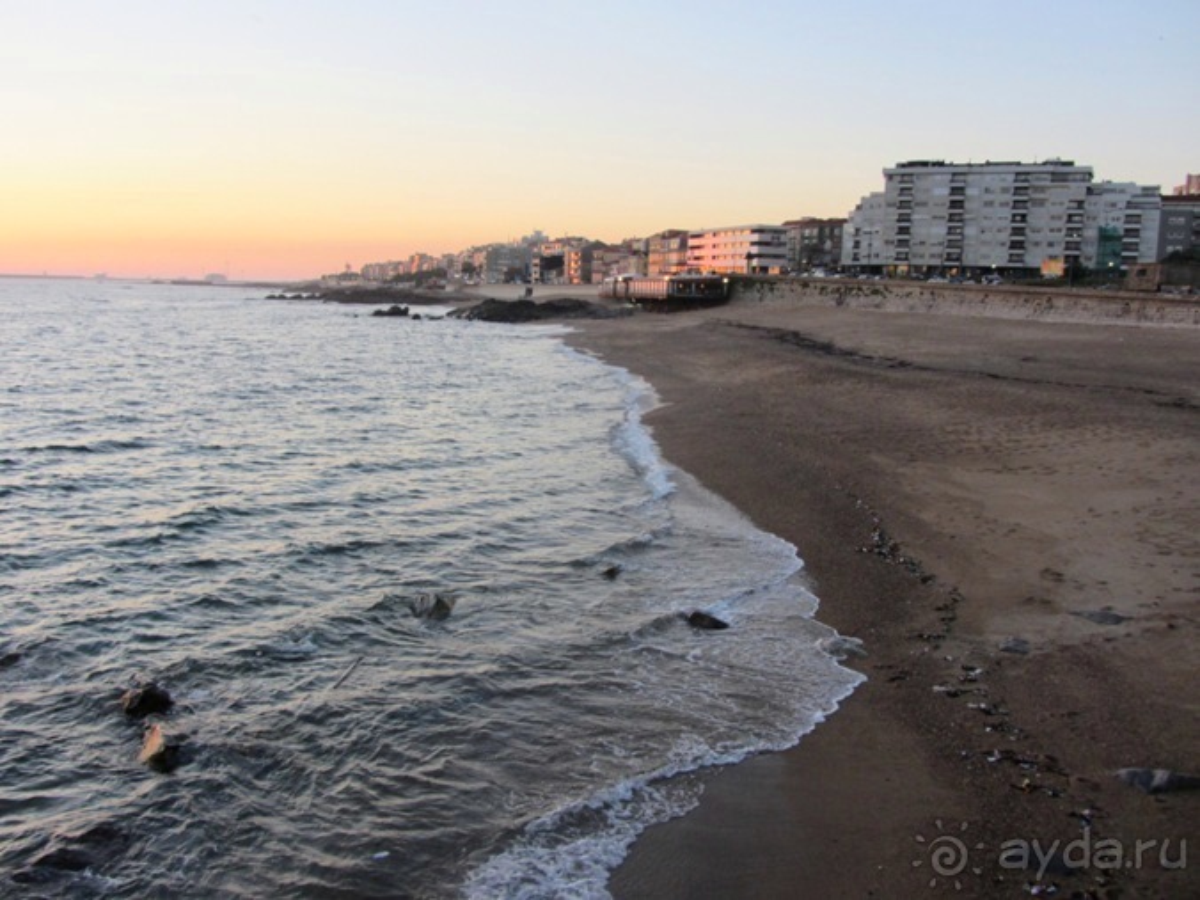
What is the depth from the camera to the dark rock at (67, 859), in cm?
586.7
